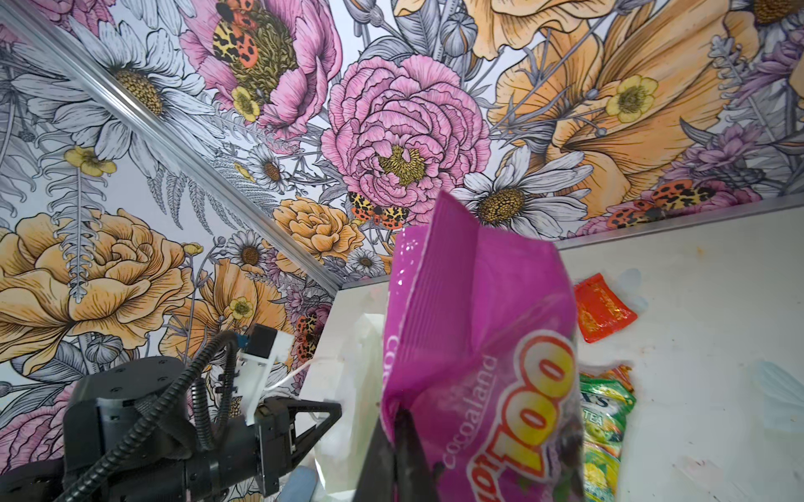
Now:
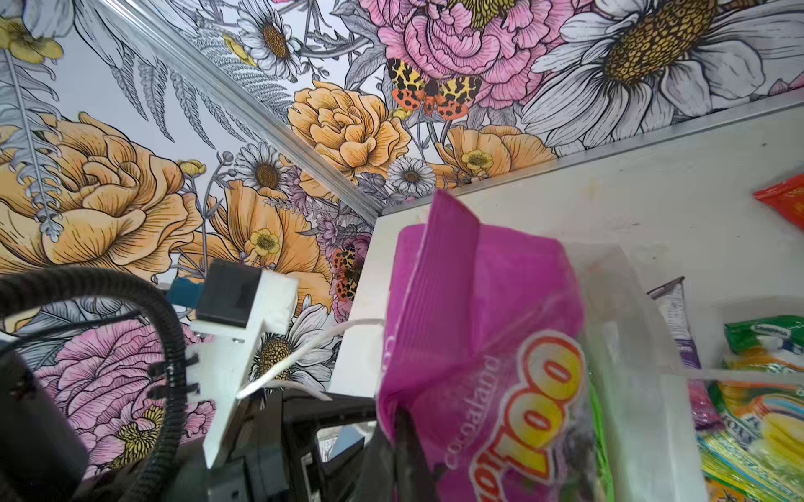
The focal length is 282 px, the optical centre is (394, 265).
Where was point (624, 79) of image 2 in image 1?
[491, 220]
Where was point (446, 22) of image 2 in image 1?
[385, 179]
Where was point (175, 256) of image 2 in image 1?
[167, 317]
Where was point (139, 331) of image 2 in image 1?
hidden
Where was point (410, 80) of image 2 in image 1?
[363, 204]
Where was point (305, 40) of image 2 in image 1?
[294, 174]
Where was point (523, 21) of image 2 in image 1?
[428, 186]
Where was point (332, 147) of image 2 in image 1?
[305, 236]
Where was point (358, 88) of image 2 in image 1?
[328, 204]
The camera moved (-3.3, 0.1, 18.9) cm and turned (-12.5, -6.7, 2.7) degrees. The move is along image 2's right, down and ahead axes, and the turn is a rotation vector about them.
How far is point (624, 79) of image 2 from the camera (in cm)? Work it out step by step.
Match in image 1: (491, 220)
Lens distortion: small, but non-square pixels can throw off triangulation
Depth by eye ≈ 39.4 cm
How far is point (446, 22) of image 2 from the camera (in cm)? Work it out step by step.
Match in image 1: (385, 179)
Lens distortion: small, but non-square pixels can throw off triangulation
Depth by eye ≈ 39.1 cm
